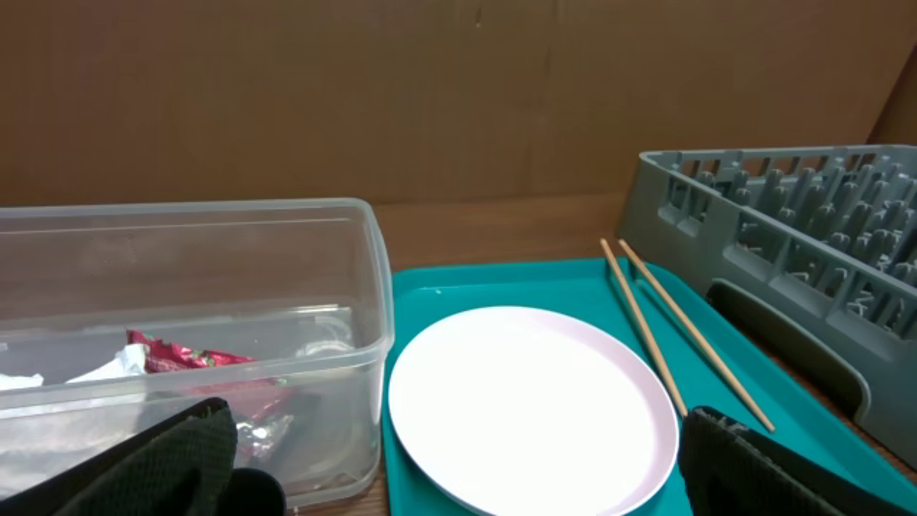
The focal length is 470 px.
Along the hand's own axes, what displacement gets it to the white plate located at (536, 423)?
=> right: 0.051 m, down: 0.160 m and forward: 0.157 m
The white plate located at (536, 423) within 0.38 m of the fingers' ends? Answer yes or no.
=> yes
